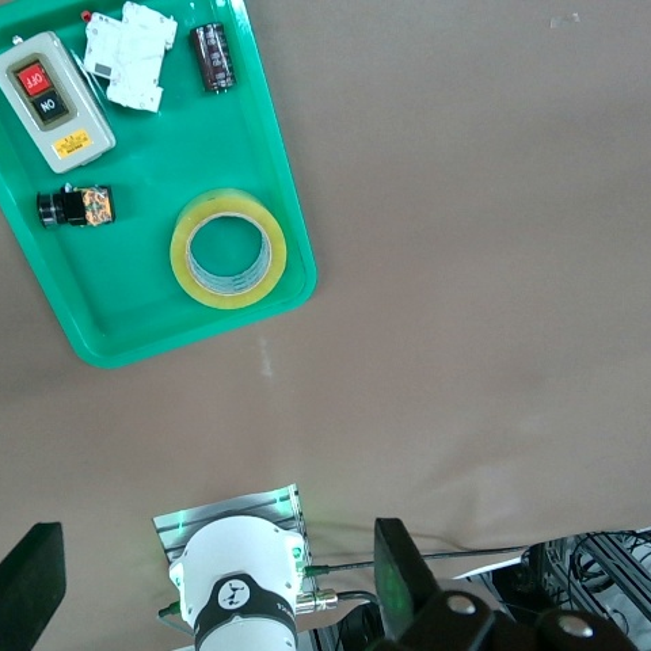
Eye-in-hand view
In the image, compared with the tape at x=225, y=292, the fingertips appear lower.
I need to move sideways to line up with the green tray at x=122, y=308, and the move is 0.130 m to the left.
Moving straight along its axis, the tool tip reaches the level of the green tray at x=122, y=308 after 0.396 m.
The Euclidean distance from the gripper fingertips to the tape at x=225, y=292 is 0.372 m.
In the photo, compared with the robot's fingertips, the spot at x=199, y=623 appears lower.
